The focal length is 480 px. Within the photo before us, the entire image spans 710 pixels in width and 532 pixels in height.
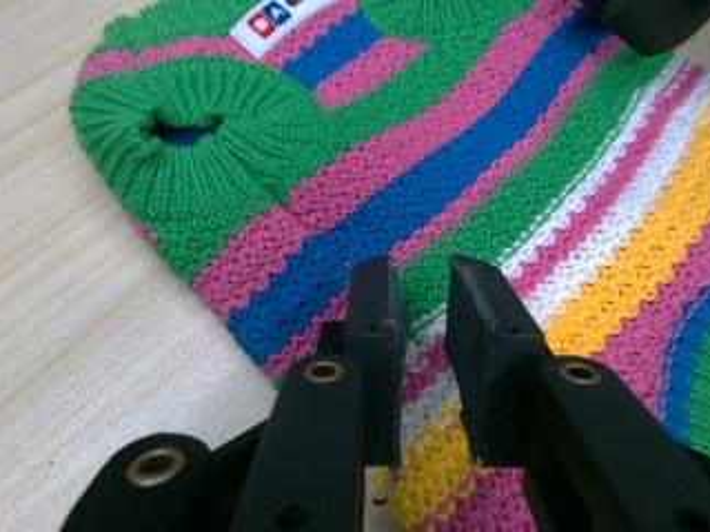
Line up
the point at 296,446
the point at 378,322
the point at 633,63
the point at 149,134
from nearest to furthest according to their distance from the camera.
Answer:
the point at 296,446 < the point at 378,322 < the point at 149,134 < the point at 633,63

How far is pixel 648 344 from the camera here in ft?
0.34

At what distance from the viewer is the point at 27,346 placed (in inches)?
4.82

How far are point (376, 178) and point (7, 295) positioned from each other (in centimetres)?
9.9

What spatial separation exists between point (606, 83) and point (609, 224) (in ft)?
0.16

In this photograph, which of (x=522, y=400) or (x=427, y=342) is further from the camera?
(x=427, y=342)

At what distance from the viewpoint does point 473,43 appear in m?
0.15

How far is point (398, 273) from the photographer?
0.10 m

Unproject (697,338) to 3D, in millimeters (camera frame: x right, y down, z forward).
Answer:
(86, 18, 115)

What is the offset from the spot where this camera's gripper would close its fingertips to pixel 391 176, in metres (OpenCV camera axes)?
(-0.007, -0.029, 0.001)

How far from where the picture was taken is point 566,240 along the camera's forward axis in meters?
0.12

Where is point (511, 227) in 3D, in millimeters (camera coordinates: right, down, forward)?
(41, -10, 124)

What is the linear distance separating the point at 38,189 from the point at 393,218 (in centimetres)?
10.3

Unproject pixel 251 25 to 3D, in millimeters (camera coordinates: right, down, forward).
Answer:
(-32, -75, 152)

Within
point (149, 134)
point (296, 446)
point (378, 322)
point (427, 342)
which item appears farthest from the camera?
point (149, 134)

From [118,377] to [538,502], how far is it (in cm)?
9.9

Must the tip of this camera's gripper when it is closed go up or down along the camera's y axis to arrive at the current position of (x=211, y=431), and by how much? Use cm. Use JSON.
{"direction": "down", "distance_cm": 3.1}

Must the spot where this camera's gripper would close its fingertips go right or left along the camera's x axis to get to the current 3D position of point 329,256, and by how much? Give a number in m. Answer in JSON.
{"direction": "left", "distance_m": 0.021}

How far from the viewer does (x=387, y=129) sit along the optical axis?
12.3 centimetres

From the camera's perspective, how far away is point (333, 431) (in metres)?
0.06

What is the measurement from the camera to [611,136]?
135 millimetres

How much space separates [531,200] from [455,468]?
0.07m

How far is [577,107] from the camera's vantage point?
0.14m

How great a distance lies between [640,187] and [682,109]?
0.03 metres

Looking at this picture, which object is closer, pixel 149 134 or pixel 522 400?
pixel 522 400

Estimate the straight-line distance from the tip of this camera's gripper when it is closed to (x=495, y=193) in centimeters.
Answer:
3.6

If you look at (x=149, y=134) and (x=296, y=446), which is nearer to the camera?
(x=296, y=446)
